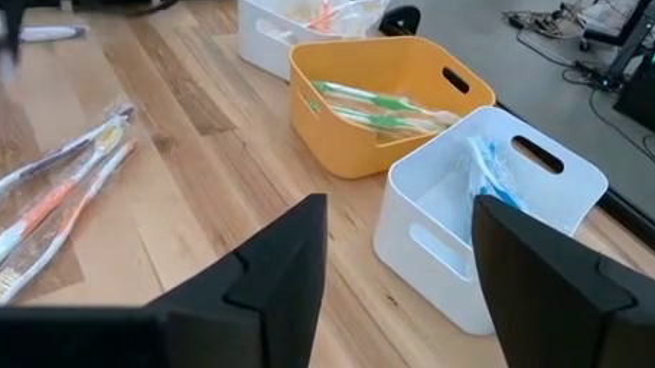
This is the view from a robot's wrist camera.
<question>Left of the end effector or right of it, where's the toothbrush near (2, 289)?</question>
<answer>Left</answer>
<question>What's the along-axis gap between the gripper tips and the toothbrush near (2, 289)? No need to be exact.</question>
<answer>Approx. 15 cm</answer>
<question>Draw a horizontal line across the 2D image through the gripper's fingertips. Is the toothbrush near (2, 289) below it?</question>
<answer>Yes</answer>
